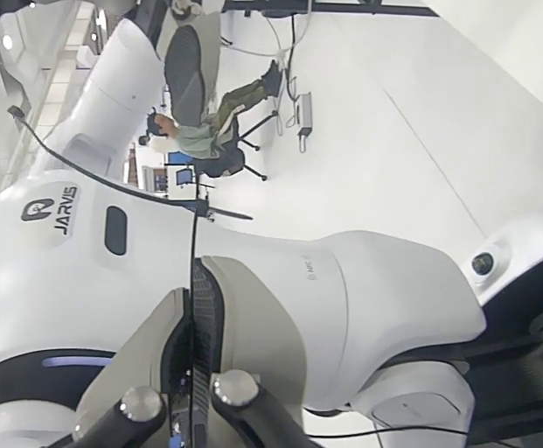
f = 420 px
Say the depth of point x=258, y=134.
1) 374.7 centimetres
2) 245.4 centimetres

1) 374.7 centimetres

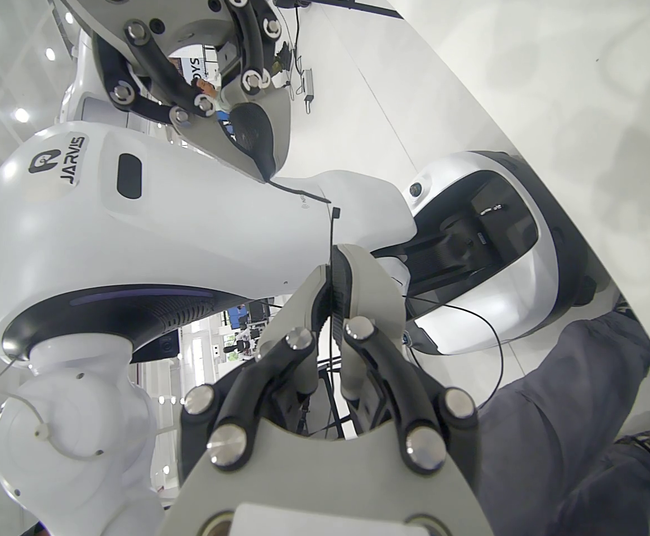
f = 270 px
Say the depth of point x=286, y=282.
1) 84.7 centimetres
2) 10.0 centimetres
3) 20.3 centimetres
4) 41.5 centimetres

4) 41.5 centimetres

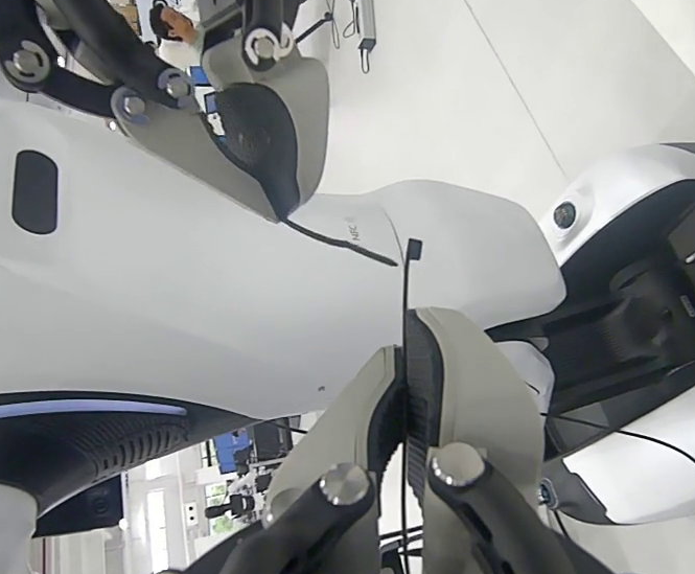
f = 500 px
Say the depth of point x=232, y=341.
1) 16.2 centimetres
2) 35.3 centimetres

2) 35.3 centimetres

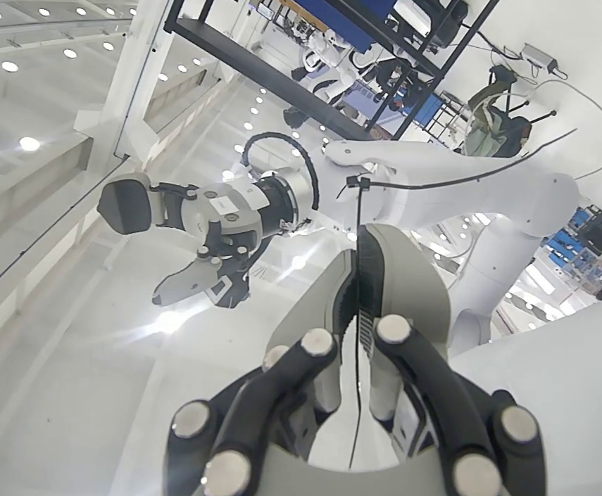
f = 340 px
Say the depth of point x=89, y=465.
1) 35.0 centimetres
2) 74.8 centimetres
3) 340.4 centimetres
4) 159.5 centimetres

3) 340.4 centimetres

